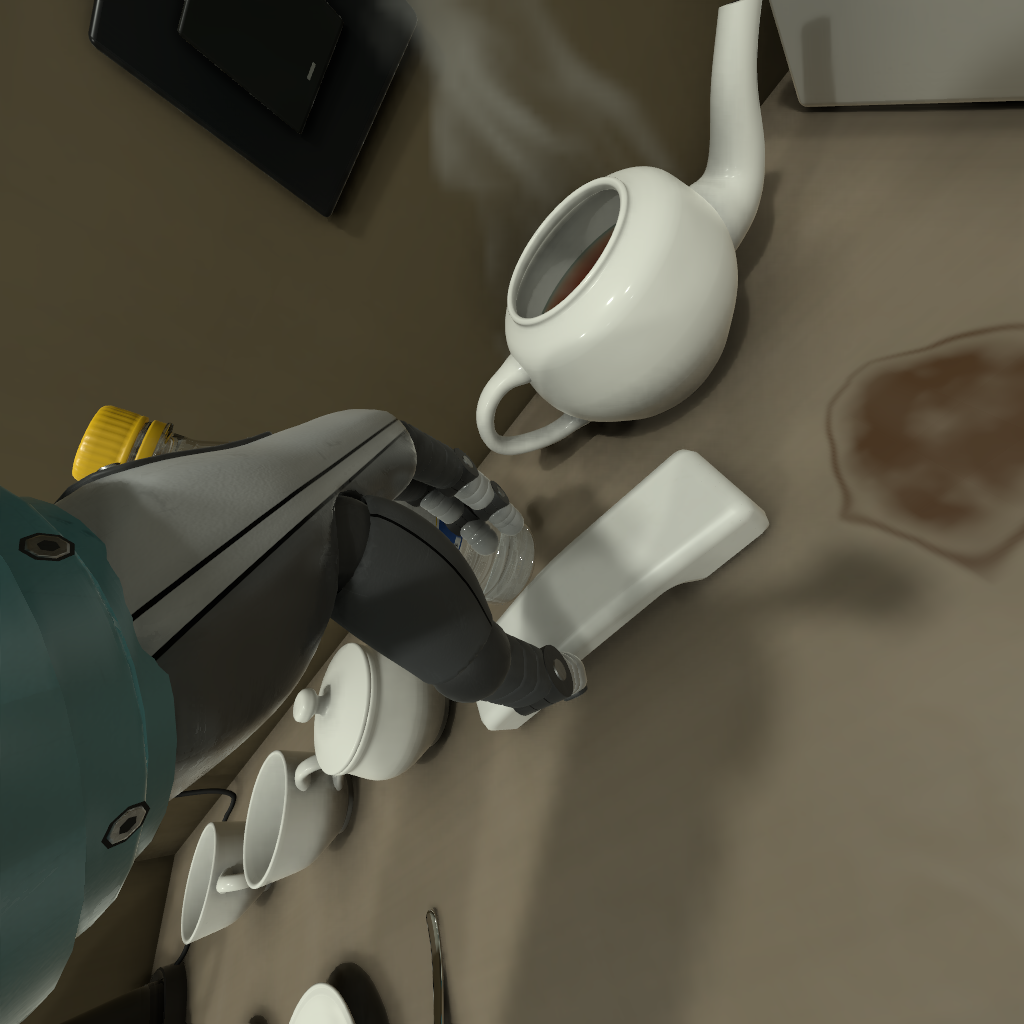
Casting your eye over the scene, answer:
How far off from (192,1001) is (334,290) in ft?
2.553

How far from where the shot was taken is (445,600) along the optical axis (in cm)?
8.8

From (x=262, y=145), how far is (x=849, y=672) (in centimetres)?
32.0

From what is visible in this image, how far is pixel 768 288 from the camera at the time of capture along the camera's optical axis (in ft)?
0.666

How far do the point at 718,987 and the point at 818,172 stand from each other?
0.352m

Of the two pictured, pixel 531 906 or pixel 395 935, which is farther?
pixel 395 935

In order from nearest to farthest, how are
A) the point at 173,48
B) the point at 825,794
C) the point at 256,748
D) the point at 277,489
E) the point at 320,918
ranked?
the point at 277,489 < the point at 825,794 < the point at 173,48 < the point at 320,918 < the point at 256,748

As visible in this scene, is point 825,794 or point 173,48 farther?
point 173,48

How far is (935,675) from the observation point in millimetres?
125

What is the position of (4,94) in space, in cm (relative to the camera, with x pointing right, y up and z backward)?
(-19.6, 16.1, -15.5)

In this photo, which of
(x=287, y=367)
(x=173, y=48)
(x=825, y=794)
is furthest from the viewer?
(x=287, y=367)

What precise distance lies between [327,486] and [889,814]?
0.187 metres

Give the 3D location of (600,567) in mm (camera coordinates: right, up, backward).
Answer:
(40, -25, -183)

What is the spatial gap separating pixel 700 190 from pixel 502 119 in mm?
110

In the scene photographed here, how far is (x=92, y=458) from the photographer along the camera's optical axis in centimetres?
14.4

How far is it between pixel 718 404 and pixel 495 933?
0.973 feet

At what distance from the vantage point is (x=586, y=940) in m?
0.176

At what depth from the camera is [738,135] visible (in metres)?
0.167

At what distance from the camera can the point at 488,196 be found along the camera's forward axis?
0.227m

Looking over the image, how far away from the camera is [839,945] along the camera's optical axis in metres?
0.123

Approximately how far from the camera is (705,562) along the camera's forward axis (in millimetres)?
167

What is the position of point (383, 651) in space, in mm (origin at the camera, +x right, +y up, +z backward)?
(-29, -31, -90)

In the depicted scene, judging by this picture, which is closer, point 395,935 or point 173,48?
point 173,48
